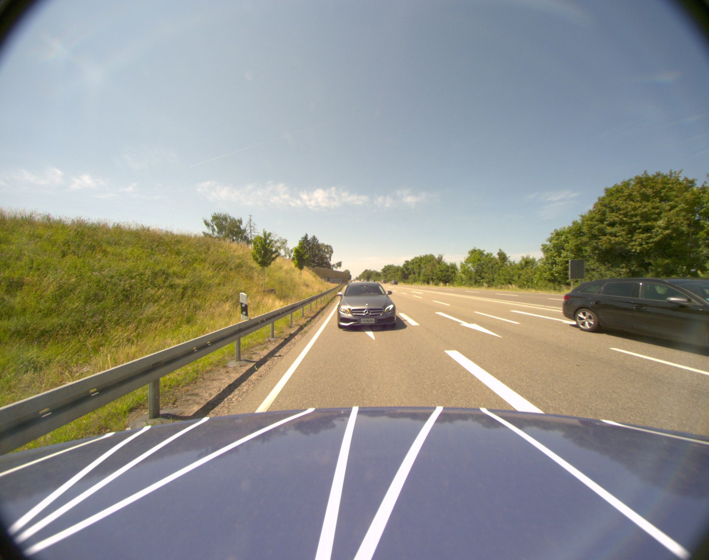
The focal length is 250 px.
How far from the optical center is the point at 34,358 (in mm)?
7537

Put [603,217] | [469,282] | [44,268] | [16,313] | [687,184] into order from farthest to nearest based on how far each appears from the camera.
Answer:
1. [469,282]
2. [603,217]
3. [687,184]
4. [44,268]
5. [16,313]

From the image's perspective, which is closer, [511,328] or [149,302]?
[511,328]

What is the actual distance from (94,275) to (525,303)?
22.9m

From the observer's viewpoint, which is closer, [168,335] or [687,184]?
[168,335]

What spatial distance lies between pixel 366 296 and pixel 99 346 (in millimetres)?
10225

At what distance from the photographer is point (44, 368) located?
7829 millimetres

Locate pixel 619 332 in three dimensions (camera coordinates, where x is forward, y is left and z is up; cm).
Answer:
(580, -615, -117)

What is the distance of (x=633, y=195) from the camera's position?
18.2 meters

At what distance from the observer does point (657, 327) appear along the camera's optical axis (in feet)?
16.8

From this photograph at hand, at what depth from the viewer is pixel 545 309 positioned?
26.3 feet

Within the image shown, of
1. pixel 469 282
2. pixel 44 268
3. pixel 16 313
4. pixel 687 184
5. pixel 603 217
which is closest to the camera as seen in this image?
pixel 16 313

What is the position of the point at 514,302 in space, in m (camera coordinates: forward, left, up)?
(15.93, -10.14, -1.25)

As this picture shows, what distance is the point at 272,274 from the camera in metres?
24.7

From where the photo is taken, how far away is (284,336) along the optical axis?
7.79m

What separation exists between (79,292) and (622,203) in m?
33.5

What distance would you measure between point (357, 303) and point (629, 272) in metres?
24.1

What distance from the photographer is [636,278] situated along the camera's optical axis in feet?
63.7

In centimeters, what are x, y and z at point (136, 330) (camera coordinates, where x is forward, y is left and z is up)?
(1065, 937, -203)

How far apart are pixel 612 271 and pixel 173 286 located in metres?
32.3

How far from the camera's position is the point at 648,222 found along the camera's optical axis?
17.3 metres

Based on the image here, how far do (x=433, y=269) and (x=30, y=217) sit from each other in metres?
59.9

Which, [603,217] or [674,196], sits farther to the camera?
[603,217]
